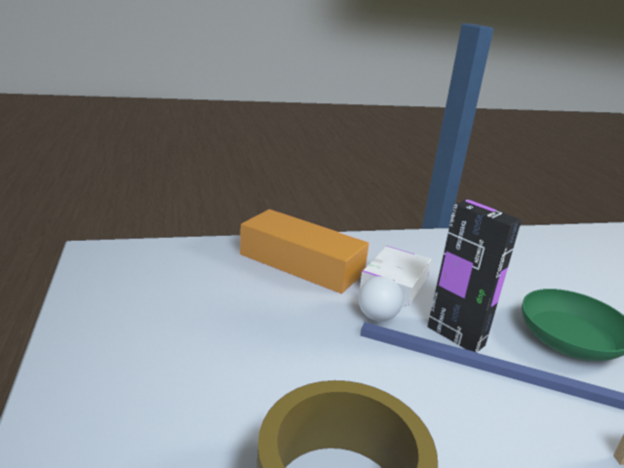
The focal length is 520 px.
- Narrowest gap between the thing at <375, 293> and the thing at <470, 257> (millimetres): 25 millimetres
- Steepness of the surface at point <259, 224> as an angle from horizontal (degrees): 2 degrees
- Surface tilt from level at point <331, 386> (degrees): 1 degree
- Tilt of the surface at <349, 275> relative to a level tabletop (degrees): 90 degrees
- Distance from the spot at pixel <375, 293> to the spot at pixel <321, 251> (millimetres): 78 millimetres
